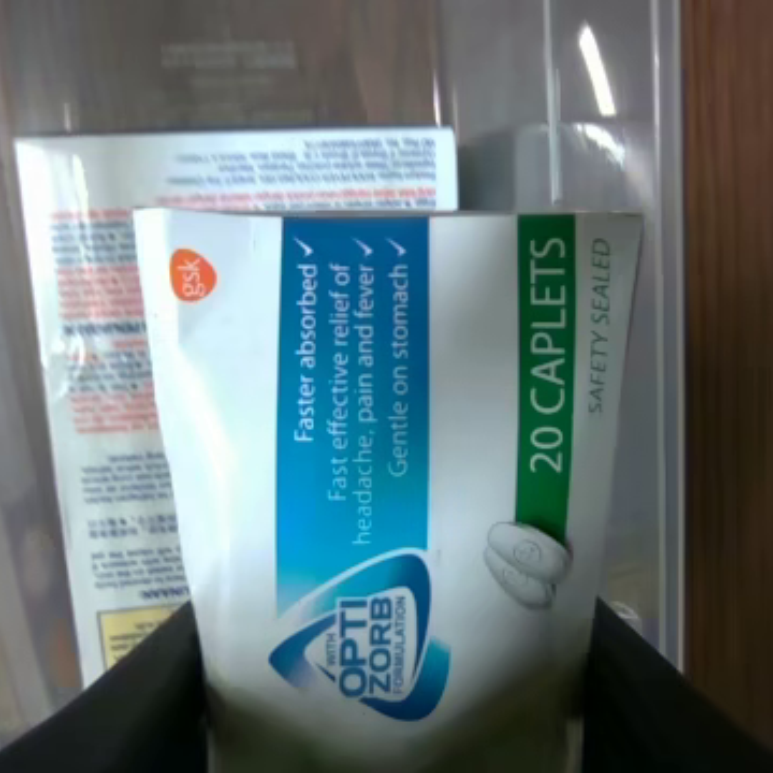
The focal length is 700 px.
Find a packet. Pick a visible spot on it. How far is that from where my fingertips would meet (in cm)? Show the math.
Where the fingertips would meet: pixel (393, 639), depth ≈ 9.5 cm
Packet: pixel (389, 351), depth ≈ 6.9 cm
Forward = object depth − fingertip depth = 6.9 − 9.5 = -2.6 cm
Right of the fingertips ≈ 0.0 cm
Down from the fingertips ≈ -3.8 cm
Total distance = √(forward² + right² + down²) = √((-2.6)² + 0.0² + (-3.8)²) = 4.6 cm
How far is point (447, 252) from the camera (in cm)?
6.9
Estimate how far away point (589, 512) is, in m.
0.07
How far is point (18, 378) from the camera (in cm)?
18.8
